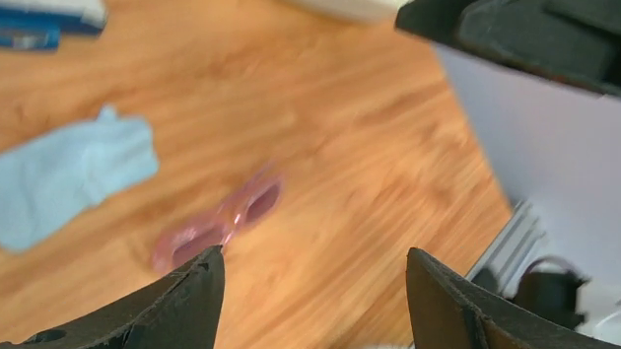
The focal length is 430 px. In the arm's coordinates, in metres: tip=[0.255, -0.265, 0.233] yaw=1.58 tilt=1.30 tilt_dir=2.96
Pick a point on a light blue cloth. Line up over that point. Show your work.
Light blue cloth: at (30, 188)
Where the gripper would land: (138, 309)
Gap right in the image ≈ -0.086 m
Gap up in the image ≈ 0.075 m
Image right, in the arm's axes = (cos(yaw), sin(yaw)) = (cos(1.58), sin(1.58)) = (-0.009, 1.000)
Image up, in the arm's axes = (-sin(yaw), cos(yaw)) = (-1.000, -0.009)
Move = gap right × image right + gap up × image up = -0.086 × (-0.009, 1.000) + 0.075 × (-1.000, -0.009) = (-0.074, -0.087) m
New position = tip + move = (0.255, -0.265) + (-0.074, -0.087) = (0.181, -0.352) m
Distance to move = √((-0.074)² + (-0.087)²) = 0.114 m
Lined up before moving (within 0.02 m)? 0.114 ≥ 0.02, so no
